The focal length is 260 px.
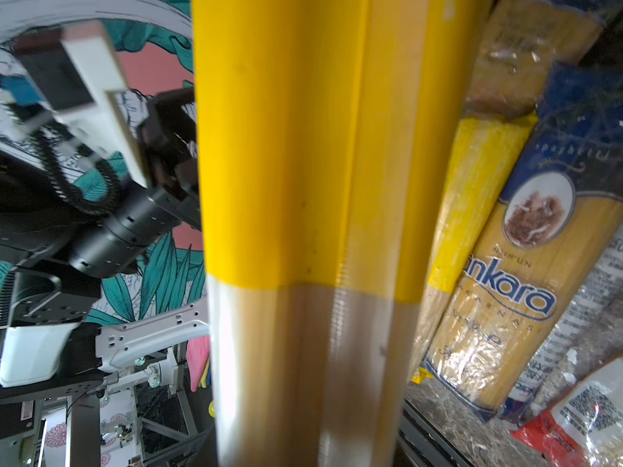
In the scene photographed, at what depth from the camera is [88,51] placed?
0.467 feet

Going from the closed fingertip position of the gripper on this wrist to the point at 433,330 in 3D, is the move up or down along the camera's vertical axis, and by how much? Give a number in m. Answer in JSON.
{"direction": "down", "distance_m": 0.039}

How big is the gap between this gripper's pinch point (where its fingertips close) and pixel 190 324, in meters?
0.421

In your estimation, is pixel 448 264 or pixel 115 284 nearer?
pixel 448 264

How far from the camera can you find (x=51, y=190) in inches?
7.18

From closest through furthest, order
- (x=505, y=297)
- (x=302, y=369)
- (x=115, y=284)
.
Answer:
(x=302, y=369), (x=505, y=297), (x=115, y=284)

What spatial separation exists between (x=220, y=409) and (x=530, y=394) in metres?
0.296

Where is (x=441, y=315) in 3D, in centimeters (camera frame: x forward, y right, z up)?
(26.5, 12.8, -7.7)

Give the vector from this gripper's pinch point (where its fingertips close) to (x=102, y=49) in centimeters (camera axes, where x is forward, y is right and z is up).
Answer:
(5.2, -11.2, 15.1)

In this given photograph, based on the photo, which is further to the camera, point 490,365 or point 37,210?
point 490,365

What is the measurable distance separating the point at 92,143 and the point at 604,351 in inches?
16.57

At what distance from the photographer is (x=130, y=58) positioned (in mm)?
523

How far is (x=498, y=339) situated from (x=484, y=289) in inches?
1.51

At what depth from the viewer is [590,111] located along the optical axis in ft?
0.635

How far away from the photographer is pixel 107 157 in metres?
0.190

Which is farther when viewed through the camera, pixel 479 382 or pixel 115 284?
pixel 115 284

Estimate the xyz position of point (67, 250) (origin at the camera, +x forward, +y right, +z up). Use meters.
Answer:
(0.212, -0.210, -0.014)

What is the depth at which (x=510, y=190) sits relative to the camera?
226 millimetres

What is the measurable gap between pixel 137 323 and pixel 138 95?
442 millimetres

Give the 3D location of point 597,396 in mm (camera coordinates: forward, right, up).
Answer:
(211, 220, -118)

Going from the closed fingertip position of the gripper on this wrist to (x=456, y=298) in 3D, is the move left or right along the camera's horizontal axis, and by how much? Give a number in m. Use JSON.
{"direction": "right", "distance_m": 0.142}

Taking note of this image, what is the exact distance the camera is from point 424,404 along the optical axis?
1.102 feet

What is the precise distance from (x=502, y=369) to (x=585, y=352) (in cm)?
7.3

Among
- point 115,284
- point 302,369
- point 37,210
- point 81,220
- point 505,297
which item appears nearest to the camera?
point 302,369

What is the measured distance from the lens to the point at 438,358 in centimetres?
26.4

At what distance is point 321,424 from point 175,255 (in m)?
0.765

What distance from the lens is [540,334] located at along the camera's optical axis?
0.212 m
